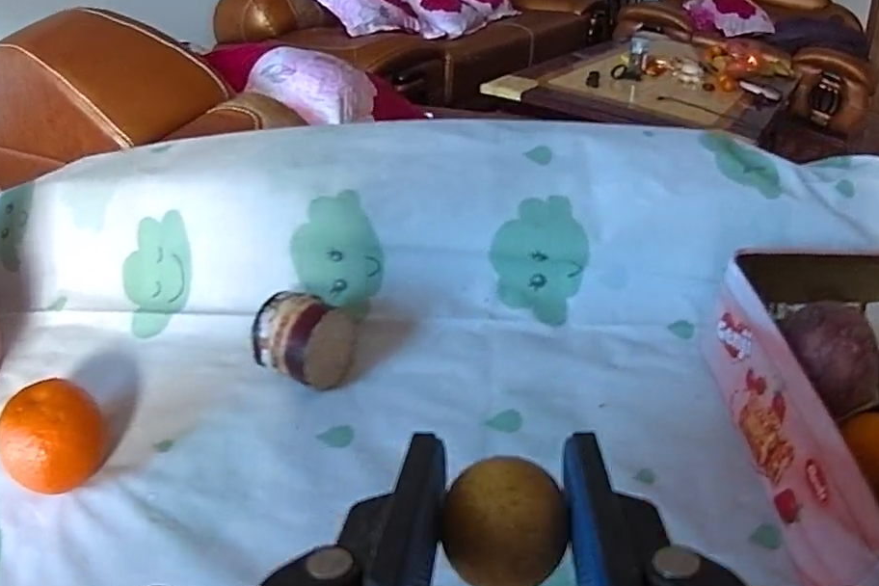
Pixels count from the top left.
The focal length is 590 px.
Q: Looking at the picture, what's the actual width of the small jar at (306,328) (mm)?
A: About 43 mm, judging by the image.
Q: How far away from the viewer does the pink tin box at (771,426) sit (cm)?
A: It's 19.4 cm away.
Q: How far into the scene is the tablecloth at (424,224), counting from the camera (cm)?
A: Approximately 26.3 cm.
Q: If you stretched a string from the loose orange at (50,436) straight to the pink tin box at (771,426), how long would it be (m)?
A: It's about 0.259 m.
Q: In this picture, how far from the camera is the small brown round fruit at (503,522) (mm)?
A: I'd say 99 mm.
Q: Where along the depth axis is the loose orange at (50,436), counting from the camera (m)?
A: Somewhere near 0.159 m.
